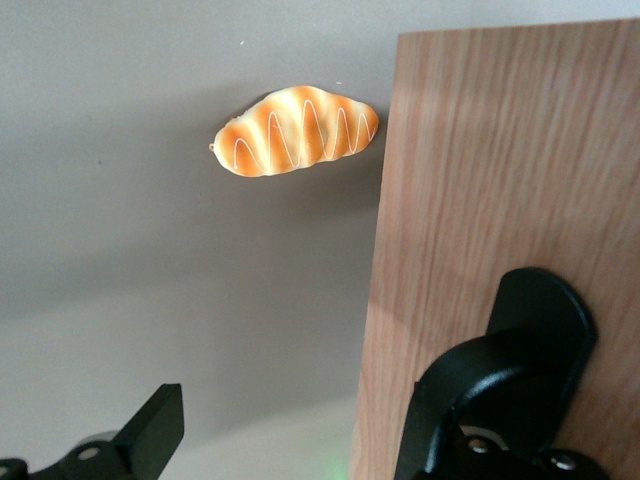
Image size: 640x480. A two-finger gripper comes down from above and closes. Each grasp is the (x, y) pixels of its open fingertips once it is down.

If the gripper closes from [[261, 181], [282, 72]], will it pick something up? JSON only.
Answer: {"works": true}

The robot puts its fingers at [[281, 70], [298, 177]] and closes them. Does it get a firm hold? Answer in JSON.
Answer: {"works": true}

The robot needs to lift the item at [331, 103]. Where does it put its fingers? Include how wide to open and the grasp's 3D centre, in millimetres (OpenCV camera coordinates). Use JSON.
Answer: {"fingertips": [[288, 71], [304, 174]], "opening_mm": 82, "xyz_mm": [-22, -97, 314]}

